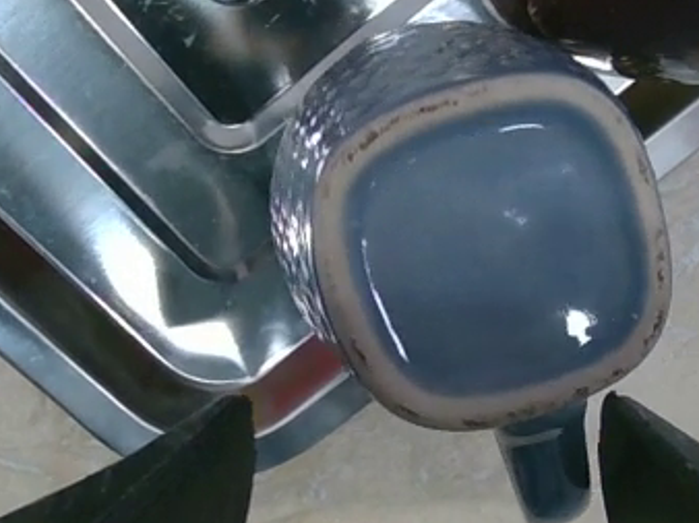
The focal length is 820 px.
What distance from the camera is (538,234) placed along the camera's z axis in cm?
9.4

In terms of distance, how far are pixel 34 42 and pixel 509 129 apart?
4.63 inches

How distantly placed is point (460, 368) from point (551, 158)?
27 millimetres

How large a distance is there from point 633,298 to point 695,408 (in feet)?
0.468

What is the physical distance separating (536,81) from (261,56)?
0.094 m

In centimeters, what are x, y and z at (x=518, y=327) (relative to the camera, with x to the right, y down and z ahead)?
(2.0, 0.8, 9.5)

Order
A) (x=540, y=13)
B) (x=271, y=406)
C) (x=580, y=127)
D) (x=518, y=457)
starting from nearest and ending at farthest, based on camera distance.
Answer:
1. (x=580, y=127)
2. (x=518, y=457)
3. (x=540, y=13)
4. (x=271, y=406)

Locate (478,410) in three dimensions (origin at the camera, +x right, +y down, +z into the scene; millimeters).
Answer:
(16, 18, 97)

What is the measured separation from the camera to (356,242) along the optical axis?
9.4 centimetres

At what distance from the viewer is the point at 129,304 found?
0.632ft

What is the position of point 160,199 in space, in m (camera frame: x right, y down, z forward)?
(-0.041, -0.013, 0.186)

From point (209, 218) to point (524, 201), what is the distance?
10.7 centimetres

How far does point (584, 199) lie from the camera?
0.094 meters

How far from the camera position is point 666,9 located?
120mm

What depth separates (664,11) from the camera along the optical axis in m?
0.121

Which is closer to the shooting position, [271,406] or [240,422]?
[240,422]

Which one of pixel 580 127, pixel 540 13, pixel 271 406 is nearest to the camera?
pixel 580 127

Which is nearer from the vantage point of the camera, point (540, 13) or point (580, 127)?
point (580, 127)

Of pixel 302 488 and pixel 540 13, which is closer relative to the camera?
pixel 540 13

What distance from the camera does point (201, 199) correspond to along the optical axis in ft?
0.613

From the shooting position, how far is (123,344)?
7.62 inches

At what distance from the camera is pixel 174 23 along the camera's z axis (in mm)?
175

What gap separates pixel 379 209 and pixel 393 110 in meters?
0.013
